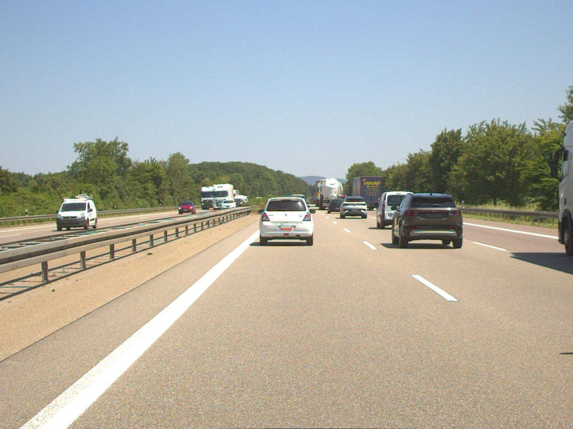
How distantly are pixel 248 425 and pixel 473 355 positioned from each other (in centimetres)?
417

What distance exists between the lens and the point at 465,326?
14.4 metres

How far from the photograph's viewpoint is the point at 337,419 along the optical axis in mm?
8421

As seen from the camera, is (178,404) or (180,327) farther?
(180,327)

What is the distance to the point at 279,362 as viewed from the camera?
11.4 metres

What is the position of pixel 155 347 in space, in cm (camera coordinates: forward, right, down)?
(1247, -133, 134)

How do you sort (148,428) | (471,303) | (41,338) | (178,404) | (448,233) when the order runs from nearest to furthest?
(148,428)
(178,404)
(41,338)
(471,303)
(448,233)

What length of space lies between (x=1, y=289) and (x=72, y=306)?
5.10ft

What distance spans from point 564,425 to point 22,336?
7.04 m

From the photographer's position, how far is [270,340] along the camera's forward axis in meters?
13.0

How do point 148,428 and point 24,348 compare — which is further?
point 24,348

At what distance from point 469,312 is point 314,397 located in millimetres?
7110

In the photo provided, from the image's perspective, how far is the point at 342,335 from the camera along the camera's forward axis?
13471 millimetres

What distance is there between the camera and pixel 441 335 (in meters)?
13.5

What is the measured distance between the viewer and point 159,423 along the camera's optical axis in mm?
8293

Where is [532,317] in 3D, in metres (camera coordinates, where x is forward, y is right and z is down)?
(15.45, 3.10, 1.30)

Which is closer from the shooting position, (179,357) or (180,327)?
(179,357)

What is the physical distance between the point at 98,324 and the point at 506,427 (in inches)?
297

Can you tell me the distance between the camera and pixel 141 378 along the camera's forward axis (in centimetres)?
1032

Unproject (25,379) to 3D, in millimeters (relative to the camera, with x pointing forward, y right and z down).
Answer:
(10284, -2176, 1373)

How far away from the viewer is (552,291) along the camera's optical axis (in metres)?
19.7

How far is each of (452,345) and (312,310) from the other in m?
4.10

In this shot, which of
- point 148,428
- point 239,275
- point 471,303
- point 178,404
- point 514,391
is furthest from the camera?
point 239,275
